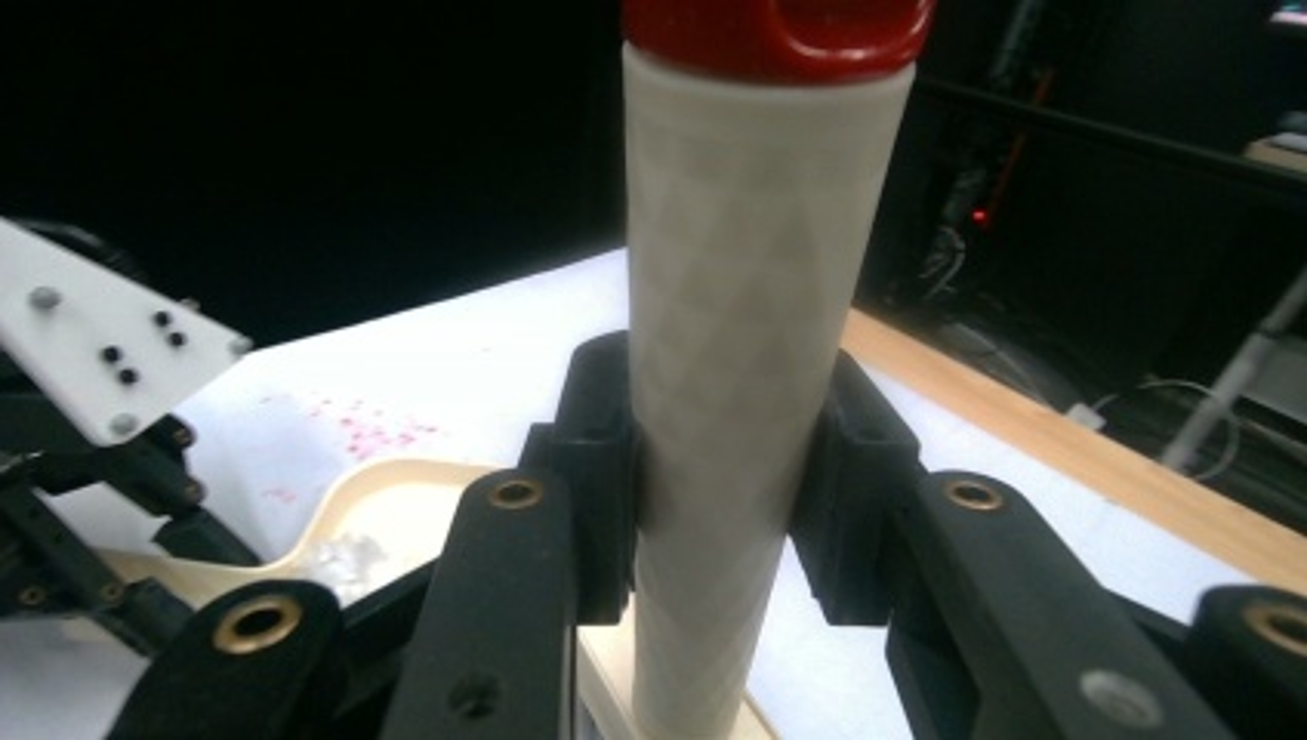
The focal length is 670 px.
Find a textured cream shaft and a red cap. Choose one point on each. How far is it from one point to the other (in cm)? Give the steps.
Textured cream shaft: at (756, 161), depth ~ 5.7 cm
Red cap: at (796, 41), depth ~ 5.1 cm
Offset across the image ~ 0.8 cm
Depth offset = 5.7 - 5.1 = 0.6 cm
Straight-line distance = sqrt(offset across the image**2 + depth offset**2) = sqrt(0.8**2 + 0.6**2) = 1.0 cm
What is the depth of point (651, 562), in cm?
9.5
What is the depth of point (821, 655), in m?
0.276
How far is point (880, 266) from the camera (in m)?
1.773
